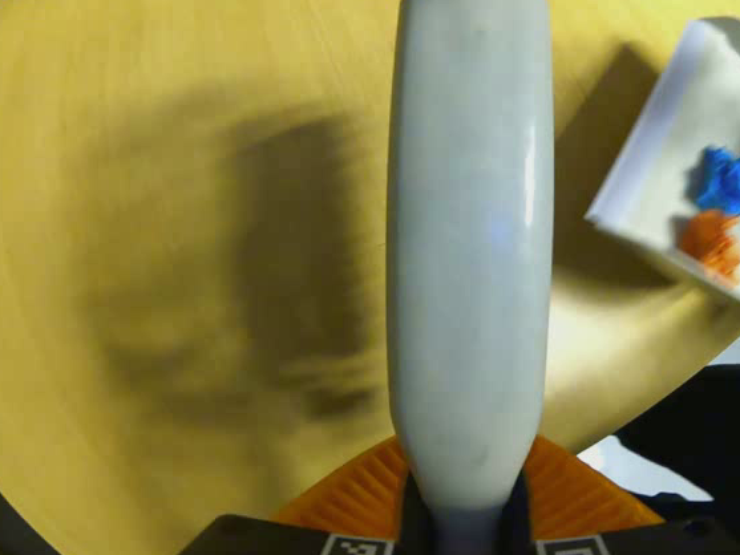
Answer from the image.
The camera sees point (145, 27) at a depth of 7 inches.
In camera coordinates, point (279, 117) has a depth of 7 inches.
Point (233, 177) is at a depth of 7 inches.
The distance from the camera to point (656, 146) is 7 inches.
